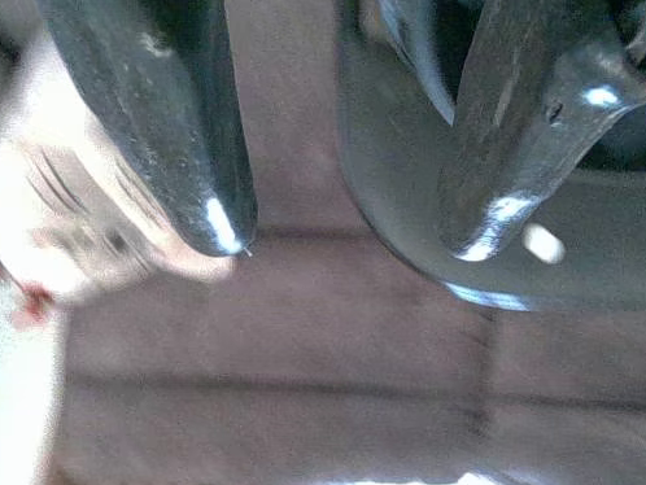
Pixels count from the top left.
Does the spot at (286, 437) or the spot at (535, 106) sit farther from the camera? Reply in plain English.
That would be the spot at (286, 437).

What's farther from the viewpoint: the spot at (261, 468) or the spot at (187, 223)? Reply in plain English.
The spot at (261, 468), by depth.

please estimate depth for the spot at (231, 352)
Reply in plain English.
Roughly 37.3 inches from the viewpoint.

